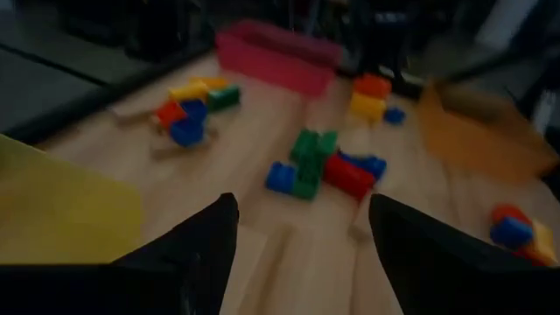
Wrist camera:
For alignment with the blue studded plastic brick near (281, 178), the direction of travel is left.
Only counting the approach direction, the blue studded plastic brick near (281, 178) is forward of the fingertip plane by 22.1 cm.
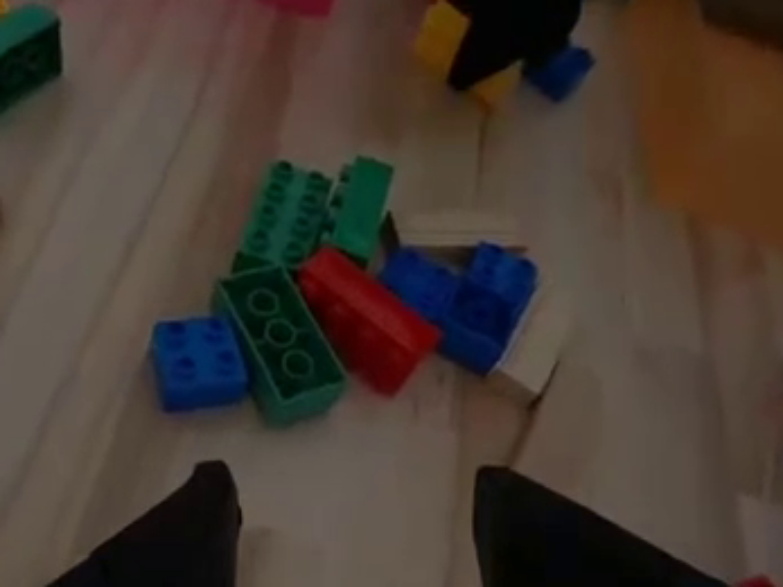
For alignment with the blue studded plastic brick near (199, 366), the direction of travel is left.
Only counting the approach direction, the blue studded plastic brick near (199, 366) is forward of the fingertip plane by 17.4 cm.
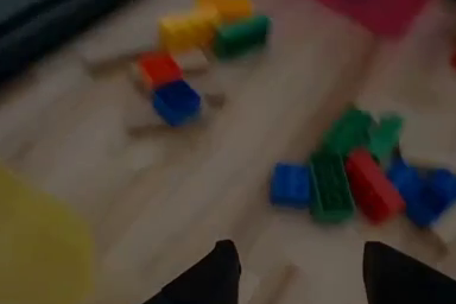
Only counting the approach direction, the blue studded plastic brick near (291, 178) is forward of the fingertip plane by 22.4 cm.
